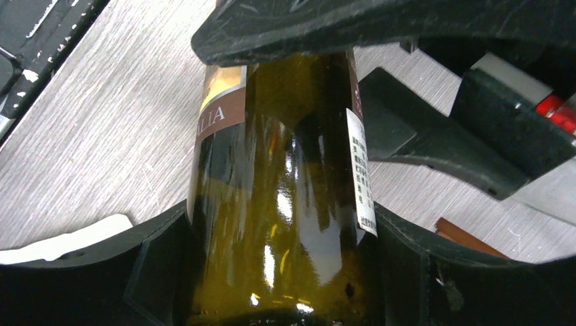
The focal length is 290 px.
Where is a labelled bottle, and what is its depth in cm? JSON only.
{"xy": [282, 221], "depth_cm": 8.3}
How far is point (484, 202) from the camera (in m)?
0.378
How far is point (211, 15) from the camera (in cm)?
9.7
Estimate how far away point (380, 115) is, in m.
0.168
